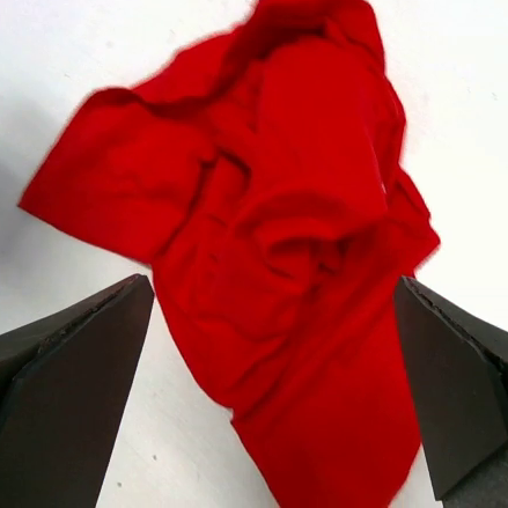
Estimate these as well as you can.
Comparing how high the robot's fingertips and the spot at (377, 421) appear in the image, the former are higher.
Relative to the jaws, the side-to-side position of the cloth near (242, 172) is 0.033 meters left.
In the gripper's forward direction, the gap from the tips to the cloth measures 0.183 meters.
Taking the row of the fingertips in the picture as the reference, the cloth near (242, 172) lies above it.
